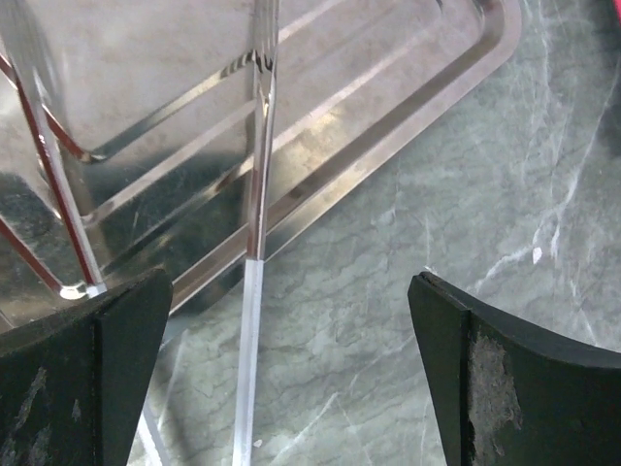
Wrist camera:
Q1. How much farther away does the spot at pixel x=289, y=332 sit than the spot at pixel x=602, y=380?
(A) 0.162 m
(B) 0.343 m
(C) 1.525 m
(D) 0.723 m
A1. A

Q2. Can you tell how far the spot at pixel x=19, y=318 is from the camera?
(A) 0.179 m
(B) 0.369 m
A2. A

Q3. Tell me how far into the scene the spot at pixel x=53, y=276 sits, measured from the camera.
(A) 0.386 m
(B) 0.184 m
(C) 0.042 m
(D) 0.088 m
A3. B

Q4. Looking at this photo, what's the depth of the spot at pixel x=609, y=141?
(A) 0.293 m
(B) 0.624 m
(C) 0.138 m
A4. A

Q5. i need the depth for the spot at pixel x=327, y=346
(A) 0.124 m
(B) 0.222 m
A5. B

Q6. How far is the spot at pixel x=602, y=380 to the spot at pixel x=19, y=318?
(A) 0.207 m
(B) 0.130 m
A6. A

